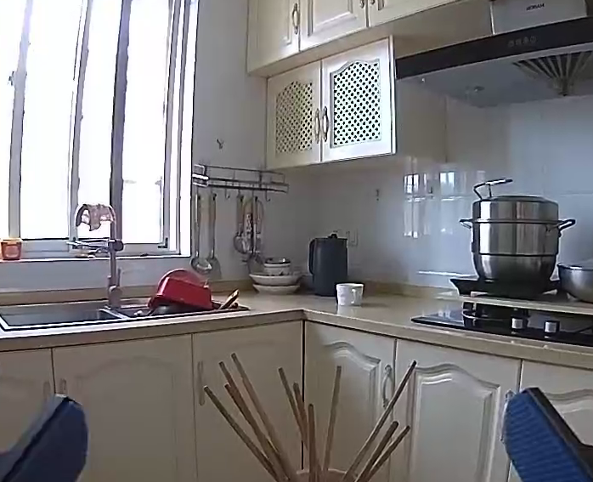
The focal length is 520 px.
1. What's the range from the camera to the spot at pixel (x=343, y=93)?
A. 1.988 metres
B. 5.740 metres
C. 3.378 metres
A
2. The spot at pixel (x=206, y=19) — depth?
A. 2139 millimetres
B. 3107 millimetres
A
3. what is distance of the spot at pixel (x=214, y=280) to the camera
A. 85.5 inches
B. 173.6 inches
A
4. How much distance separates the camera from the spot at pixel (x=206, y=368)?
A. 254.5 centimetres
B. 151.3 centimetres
B
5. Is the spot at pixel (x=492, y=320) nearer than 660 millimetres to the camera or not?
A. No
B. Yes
A
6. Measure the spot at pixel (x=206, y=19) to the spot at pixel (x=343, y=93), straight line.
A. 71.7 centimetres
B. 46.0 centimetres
A
